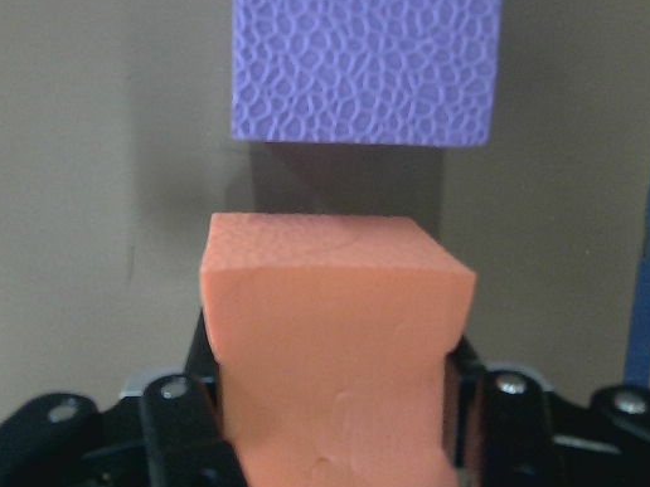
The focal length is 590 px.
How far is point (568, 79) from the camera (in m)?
0.196
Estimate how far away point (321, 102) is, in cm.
13.1
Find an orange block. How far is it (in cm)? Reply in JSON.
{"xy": [335, 313], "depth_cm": 12.8}
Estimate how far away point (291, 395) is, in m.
0.129
